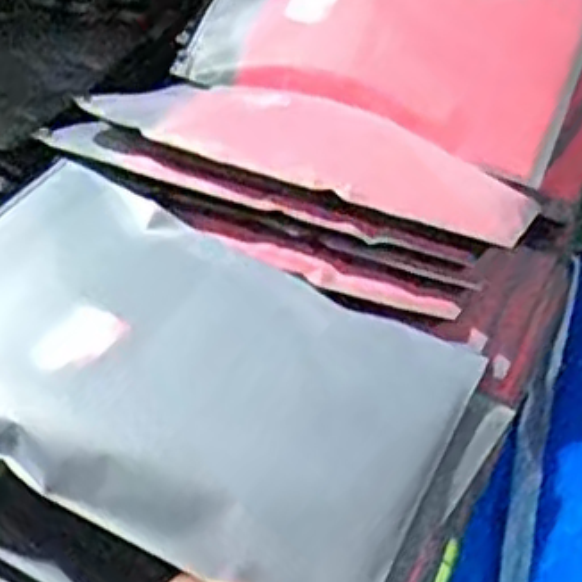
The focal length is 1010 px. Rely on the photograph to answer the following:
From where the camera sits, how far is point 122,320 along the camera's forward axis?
63.5cm

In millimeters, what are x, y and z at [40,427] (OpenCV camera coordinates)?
(-139, 76, 562)

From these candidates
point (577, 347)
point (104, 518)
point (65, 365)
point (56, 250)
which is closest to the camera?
point (104, 518)

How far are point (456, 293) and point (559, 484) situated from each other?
0.559 feet

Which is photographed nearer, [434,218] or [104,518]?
[104,518]

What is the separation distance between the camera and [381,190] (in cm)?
71.5

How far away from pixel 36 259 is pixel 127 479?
174 millimetres

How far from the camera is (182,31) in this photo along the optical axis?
963 mm

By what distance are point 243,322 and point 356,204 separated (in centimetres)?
11.6

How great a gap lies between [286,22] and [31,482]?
540 mm

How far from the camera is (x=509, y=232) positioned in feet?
2.32

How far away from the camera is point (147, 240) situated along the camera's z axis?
70.7 cm

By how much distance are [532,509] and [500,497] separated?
0.03m

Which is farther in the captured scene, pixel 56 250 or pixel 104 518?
pixel 56 250

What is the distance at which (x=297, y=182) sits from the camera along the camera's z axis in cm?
71.3

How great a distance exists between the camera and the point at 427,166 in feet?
2.52

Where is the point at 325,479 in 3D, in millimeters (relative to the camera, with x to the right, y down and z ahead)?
(21, 112, 598)

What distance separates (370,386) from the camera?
25.87 inches

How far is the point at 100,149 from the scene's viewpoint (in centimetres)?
75.5

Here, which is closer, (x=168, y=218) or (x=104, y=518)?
(x=104, y=518)

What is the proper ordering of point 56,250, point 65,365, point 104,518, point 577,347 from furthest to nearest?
point 577,347 > point 56,250 > point 65,365 > point 104,518

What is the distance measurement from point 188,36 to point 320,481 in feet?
1.68

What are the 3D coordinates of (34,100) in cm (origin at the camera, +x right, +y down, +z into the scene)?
(-25.7, -19.0, 103.2)
